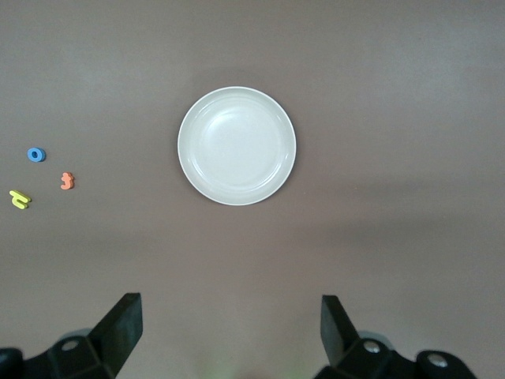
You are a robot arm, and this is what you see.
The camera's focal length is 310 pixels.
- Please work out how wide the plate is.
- Edge to edge, the plate spans 19.8cm.
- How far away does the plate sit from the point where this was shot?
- The plate lies at roughly 52.8cm from the camera.
